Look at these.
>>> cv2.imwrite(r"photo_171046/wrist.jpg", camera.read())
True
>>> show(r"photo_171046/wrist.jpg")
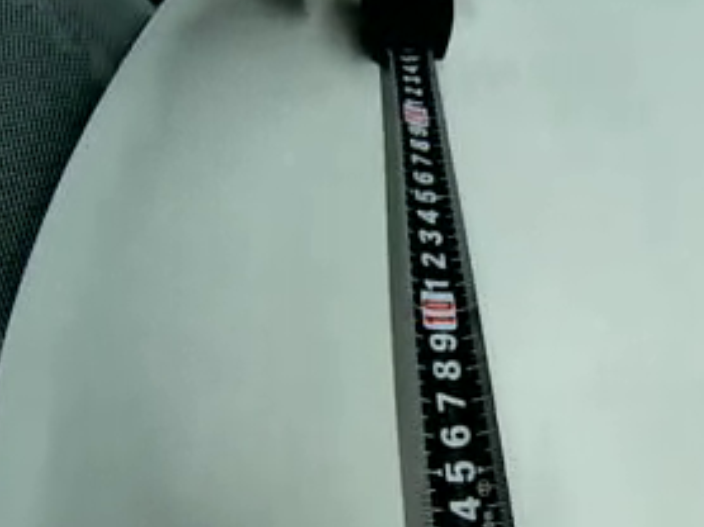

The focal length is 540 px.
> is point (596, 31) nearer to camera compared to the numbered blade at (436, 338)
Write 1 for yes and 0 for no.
0
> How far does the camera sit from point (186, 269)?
Roughly 0.196 m
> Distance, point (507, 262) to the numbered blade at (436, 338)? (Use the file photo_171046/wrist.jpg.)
Roughly 0.042 m
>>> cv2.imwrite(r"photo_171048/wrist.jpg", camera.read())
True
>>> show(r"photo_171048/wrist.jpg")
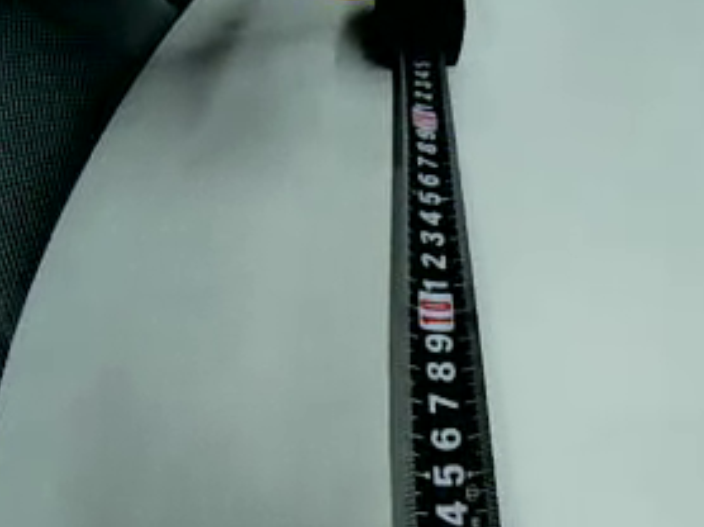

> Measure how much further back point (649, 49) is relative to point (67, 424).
Roughly 0.091 m
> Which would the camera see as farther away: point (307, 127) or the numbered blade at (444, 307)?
Point (307, 127)
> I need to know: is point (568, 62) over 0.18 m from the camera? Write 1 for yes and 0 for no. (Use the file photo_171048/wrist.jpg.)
1
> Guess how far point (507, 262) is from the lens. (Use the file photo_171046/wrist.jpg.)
Roughly 0.178 m
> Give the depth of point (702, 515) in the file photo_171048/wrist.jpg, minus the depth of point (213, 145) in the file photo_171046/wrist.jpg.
-0.127 m
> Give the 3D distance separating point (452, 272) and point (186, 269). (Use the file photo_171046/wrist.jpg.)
Roughly 0.098 m
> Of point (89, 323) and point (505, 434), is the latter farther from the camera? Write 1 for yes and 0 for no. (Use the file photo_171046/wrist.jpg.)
0
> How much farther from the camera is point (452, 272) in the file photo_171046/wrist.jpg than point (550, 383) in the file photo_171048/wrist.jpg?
0.025 m
